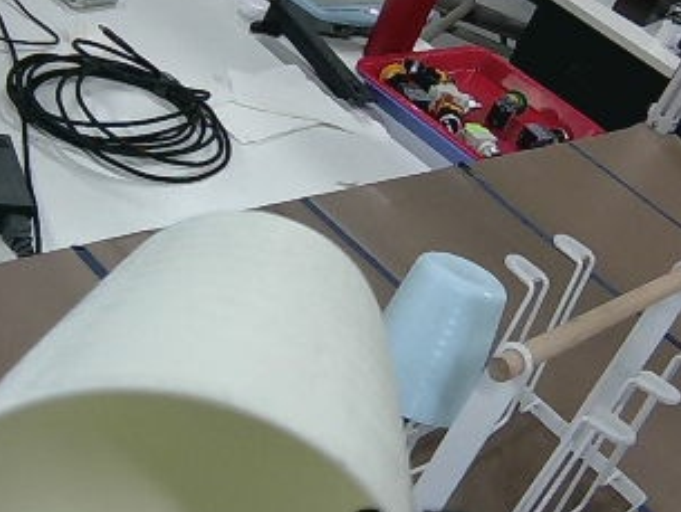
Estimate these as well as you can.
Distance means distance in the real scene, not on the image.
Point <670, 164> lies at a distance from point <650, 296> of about seventy-four centimetres.
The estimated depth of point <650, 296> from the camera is sixty-five centimetres.
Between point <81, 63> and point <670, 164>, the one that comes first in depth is point <81, 63>.
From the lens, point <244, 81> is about one hundred twenty-three centimetres away.
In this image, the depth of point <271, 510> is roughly nineteen centimetres.
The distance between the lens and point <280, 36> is one hundred thirty-seven centimetres.
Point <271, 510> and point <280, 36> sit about one hundred twenty-three centimetres from each other.
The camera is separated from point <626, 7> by two hundred three centimetres.
